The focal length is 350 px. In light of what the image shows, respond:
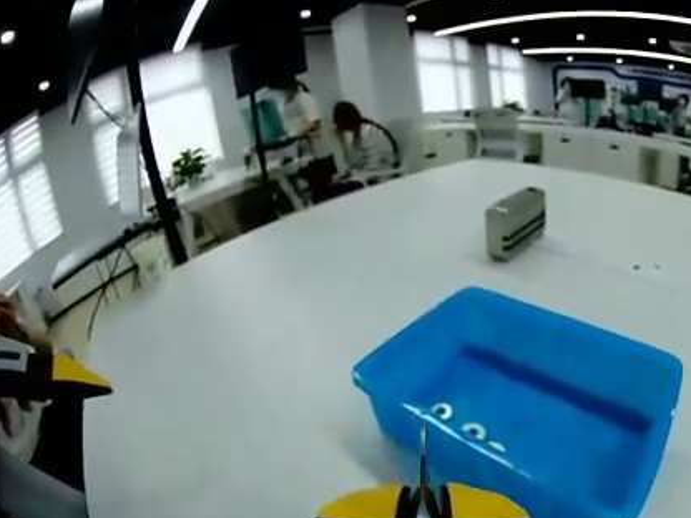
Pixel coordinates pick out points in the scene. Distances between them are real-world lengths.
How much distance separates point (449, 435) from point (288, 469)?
0.381 ft

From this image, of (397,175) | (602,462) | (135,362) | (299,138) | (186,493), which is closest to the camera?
(602,462)

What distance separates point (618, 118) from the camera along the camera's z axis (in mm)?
3771

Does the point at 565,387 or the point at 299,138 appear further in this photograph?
the point at 299,138

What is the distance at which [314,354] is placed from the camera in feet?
0.998

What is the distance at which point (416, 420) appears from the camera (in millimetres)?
160

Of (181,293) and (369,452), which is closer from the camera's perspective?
(369,452)

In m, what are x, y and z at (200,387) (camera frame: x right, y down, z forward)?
(-0.142, 0.113, 0.296)

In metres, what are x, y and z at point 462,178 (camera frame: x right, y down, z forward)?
(0.286, -0.211, 0.838)

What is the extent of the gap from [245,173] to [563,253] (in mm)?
2296

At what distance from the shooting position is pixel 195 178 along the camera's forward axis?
9.400 ft

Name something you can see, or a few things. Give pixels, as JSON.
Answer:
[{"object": "tweezers", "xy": [421, 469]}]

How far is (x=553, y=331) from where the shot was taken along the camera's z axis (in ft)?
0.644

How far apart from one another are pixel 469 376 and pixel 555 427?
0.249ft

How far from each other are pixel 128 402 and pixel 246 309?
0.598ft

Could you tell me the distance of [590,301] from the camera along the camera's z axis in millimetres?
278

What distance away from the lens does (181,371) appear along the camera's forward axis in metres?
0.327

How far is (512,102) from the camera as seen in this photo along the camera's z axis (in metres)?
5.402
